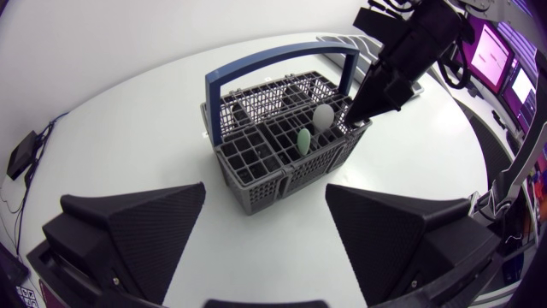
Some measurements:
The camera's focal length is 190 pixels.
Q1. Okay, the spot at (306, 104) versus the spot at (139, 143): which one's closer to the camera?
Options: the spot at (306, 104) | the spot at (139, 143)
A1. the spot at (306, 104)

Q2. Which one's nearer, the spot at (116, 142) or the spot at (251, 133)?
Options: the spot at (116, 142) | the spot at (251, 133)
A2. the spot at (251, 133)

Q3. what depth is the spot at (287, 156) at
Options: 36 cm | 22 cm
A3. 22 cm

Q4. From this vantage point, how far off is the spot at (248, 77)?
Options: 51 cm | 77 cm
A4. 51 cm

